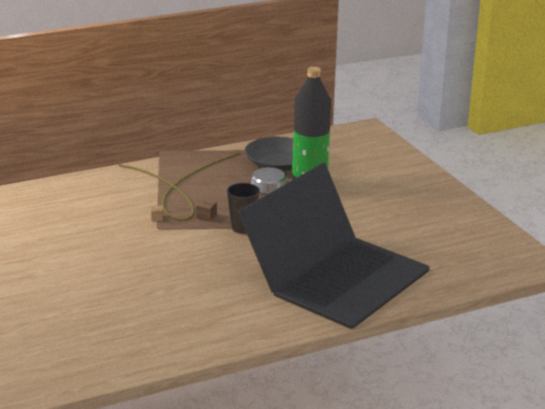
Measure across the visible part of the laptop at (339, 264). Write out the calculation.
True size ≈ 34.6 cm
Edges: (280, 186), (374, 311)
Size in the image = √((374 − 280)² + (311 − 186)²) = 156 px
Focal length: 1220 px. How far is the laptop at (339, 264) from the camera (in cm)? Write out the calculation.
Distance = focal length × true size ÷ size in the image = 1220 × 34.6 ÷ 156 = 270.6 cm
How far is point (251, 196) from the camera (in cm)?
282.4
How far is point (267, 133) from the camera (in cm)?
360.2
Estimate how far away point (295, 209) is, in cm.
266.7
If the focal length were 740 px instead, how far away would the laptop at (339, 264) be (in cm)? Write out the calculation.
Distance = focal length × true size ÷ size in the image = 740 × 34.6 ÷ 156 = 164.1 cm
